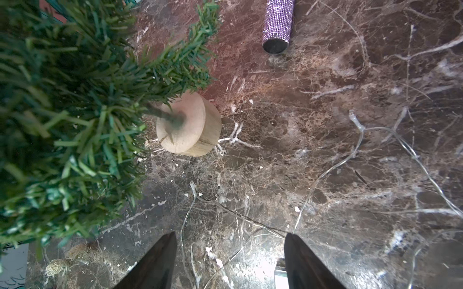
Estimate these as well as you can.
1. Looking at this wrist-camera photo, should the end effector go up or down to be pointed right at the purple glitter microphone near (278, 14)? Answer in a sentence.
Aiming the end effector at the purple glitter microphone near (278, 14) requires, in the camera image, a move up.
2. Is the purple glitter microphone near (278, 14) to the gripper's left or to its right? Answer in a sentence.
To grasp the purple glitter microphone near (278, 14), the jaws have to slide right.
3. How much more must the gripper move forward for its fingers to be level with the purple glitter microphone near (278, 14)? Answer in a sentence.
Looking down the gripper's axis, the fingertips are behind the purple glitter microphone near (278, 14) by 20.5 centimeters.
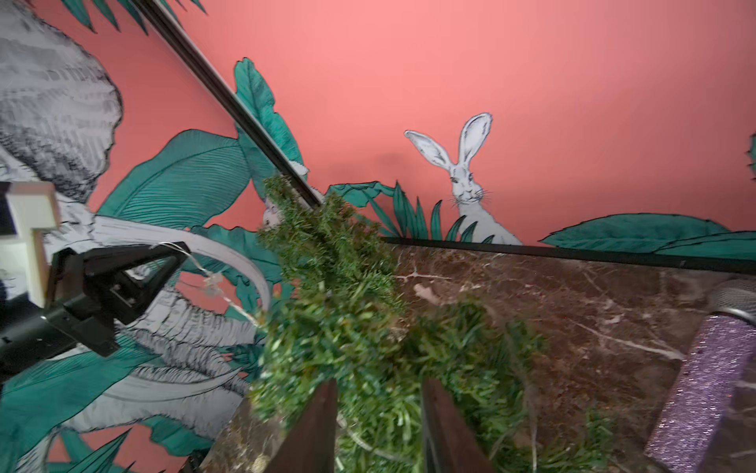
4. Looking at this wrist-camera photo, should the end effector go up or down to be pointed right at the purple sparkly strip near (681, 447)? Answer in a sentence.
Aiming the end effector at the purple sparkly strip near (681, 447) requires, in the camera image, a move down.
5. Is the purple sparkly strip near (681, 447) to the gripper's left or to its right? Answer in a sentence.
To grasp the purple sparkly strip near (681, 447), the jaws have to slide right.
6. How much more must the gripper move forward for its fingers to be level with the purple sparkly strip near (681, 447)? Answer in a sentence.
Looking down the gripper's axis, the fingertips are behind the purple sparkly strip near (681, 447) by 10.0 centimeters.
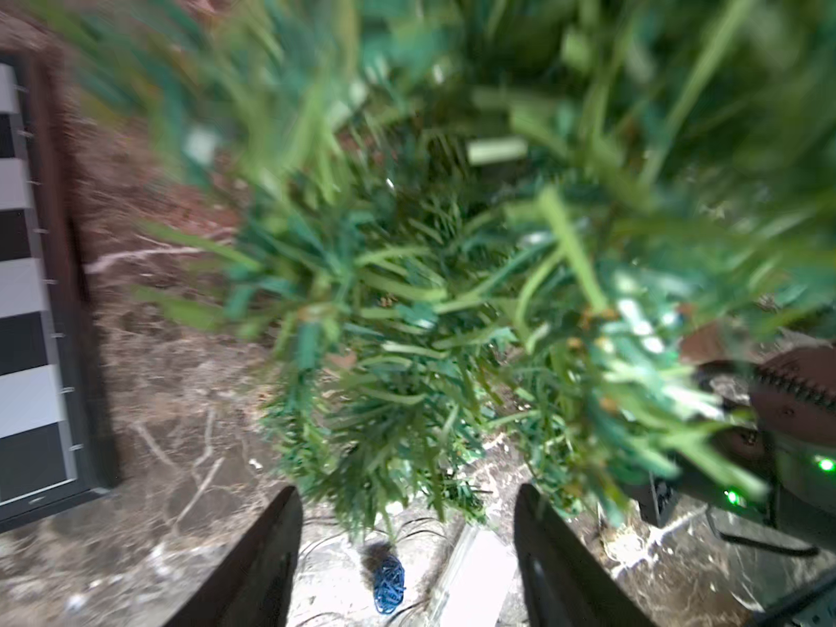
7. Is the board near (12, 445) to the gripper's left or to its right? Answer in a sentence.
To grasp the board near (12, 445), the jaws have to slide left.
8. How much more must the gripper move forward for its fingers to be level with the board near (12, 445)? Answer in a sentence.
Looking down the gripper's axis, the fingertips are behind the board near (12, 445) by 7.8 centimeters.
